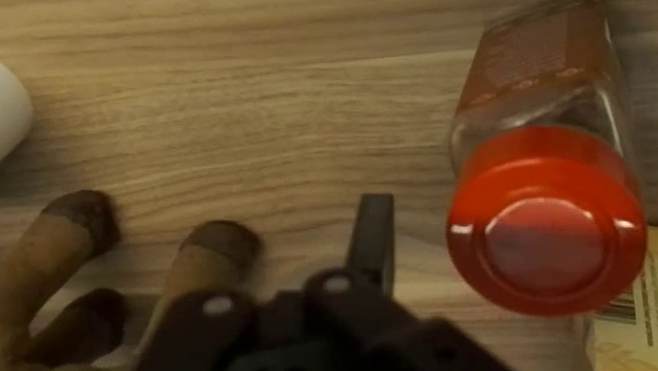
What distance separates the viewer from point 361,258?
13.1 centimetres

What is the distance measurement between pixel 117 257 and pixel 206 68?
120 mm

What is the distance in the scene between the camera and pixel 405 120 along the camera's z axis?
0.26 m

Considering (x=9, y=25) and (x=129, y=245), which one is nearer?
(x=9, y=25)

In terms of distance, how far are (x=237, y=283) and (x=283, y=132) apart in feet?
0.23

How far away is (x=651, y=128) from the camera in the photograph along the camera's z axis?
0.23 m

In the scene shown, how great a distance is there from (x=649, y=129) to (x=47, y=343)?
0.26 m

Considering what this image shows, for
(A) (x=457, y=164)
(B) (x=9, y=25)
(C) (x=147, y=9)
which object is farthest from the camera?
(B) (x=9, y=25)

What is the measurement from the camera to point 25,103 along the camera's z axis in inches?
12.46

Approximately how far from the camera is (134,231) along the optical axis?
34.3cm

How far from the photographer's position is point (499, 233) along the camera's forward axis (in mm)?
142

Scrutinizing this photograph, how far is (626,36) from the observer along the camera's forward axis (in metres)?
0.22

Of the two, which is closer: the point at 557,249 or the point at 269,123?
the point at 557,249

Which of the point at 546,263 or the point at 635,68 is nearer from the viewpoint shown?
the point at 546,263

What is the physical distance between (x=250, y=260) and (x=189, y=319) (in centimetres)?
21.0

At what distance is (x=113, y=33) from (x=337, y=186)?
0.11m

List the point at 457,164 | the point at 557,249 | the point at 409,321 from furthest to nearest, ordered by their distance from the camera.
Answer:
1. the point at 457,164
2. the point at 557,249
3. the point at 409,321

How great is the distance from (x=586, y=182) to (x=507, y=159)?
0.65 inches

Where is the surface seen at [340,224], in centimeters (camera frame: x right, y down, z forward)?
(0.6, 1.6, 30.2)

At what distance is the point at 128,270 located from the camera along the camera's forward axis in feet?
1.17

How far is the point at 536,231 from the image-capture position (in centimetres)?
13.8

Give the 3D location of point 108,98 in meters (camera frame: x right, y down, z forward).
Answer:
(-0.090, -0.037, 0.304)

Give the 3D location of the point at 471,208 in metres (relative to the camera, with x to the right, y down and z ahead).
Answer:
(0.030, 0.005, 0.143)
